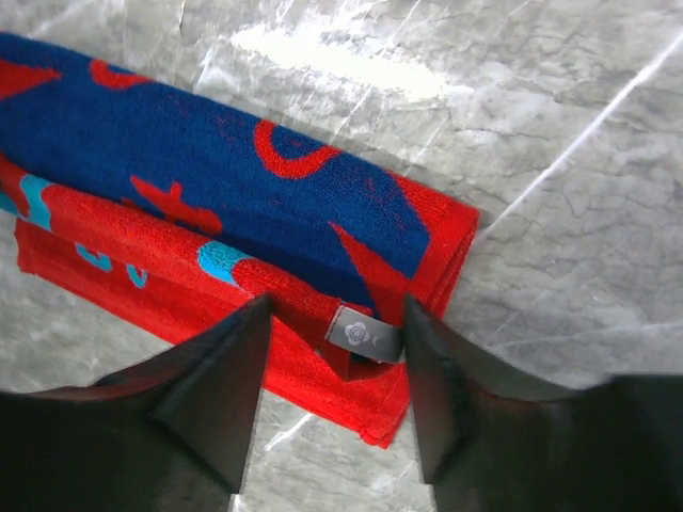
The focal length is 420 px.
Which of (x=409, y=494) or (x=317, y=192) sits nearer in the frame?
(x=317, y=192)

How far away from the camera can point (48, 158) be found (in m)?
0.210

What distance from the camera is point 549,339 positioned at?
0.562 feet

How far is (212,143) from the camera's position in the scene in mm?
185

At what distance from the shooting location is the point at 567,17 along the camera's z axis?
5.70 inches

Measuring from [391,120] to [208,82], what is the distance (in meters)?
0.090

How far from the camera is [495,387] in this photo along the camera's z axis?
0.232 ft

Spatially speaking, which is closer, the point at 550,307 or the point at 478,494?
the point at 478,494

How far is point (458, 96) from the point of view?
0.532 feet

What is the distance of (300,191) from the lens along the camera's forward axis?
17.7cm

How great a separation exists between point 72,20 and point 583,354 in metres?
0.290

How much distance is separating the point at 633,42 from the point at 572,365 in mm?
121

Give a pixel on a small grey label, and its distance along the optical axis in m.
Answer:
(364, 333), 0.134 m

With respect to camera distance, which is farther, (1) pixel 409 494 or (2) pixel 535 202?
(1) pixel 409 494

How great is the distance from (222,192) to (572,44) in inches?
5.89

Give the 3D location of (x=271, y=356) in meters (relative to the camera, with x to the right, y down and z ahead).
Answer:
(-0.039, 0.052, 0.211)

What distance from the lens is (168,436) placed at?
0.211 ft

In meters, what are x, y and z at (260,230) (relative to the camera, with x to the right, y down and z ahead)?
(-0.040, -0.010, 0.188)
